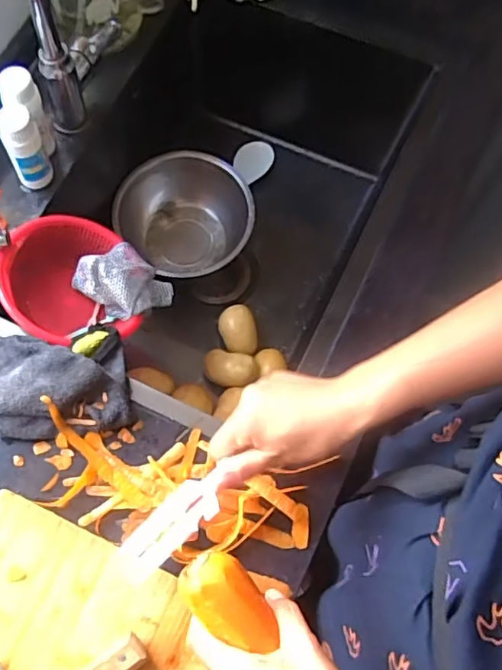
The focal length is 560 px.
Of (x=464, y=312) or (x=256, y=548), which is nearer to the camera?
(x=464, y=312)

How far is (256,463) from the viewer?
0.428 metres

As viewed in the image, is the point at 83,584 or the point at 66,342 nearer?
the point at 83,584

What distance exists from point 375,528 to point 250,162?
0.676m

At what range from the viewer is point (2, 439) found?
558 mm

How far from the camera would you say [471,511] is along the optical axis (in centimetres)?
36.4

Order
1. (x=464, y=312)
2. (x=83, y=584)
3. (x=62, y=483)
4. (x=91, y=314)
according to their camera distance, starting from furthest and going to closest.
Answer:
(x=91, y=314)
(x=62, y=483)
(x=83, y=584)
(x=464, y=312)

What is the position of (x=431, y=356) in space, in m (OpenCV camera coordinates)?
(0.125, 0.022, 0.425)

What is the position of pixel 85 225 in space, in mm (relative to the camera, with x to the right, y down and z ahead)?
(-207, -124, 695)

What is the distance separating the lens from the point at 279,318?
0.865 meters

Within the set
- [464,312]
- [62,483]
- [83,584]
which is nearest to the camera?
[464,312]

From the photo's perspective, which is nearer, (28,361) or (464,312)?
(464,312)

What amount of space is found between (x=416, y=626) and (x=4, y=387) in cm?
43.8

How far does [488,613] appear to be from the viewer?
0.314 m

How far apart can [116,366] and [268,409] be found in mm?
230

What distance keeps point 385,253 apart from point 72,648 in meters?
0.533

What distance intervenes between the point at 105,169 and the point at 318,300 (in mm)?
398

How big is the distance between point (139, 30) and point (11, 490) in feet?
2.050

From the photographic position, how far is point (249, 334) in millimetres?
824

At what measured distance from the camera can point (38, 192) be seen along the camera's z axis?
696mm

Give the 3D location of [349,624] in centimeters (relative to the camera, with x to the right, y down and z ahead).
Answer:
(8.1, 25.0, 45.7)

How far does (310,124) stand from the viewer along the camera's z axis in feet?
3.217

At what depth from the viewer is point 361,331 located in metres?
0.645
